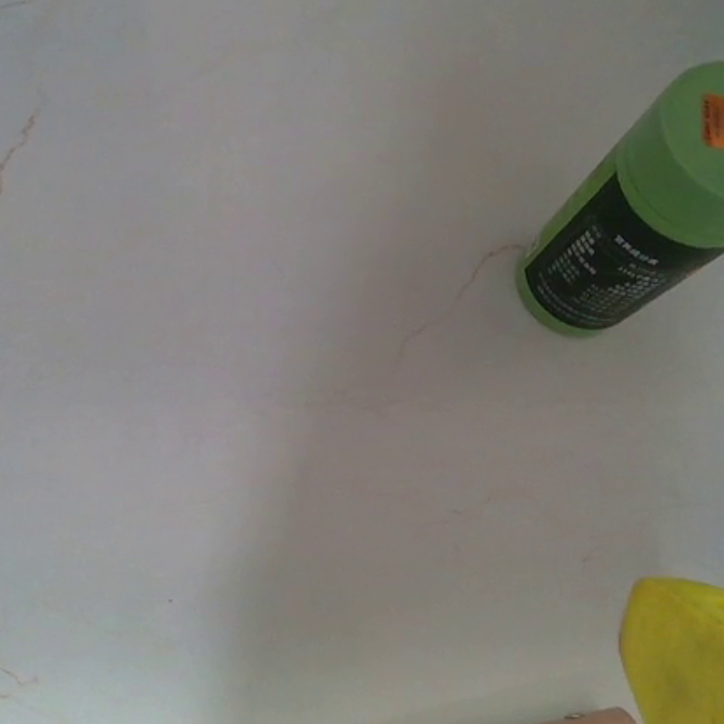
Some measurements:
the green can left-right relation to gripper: right
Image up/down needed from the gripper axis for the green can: up
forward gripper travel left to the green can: 0.131 meters
